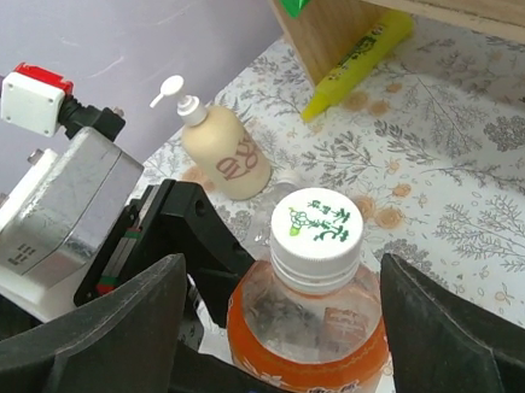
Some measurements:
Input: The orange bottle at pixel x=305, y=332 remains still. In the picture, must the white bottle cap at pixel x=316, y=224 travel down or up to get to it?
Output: down
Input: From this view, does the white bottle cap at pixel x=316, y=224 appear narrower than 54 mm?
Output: yes
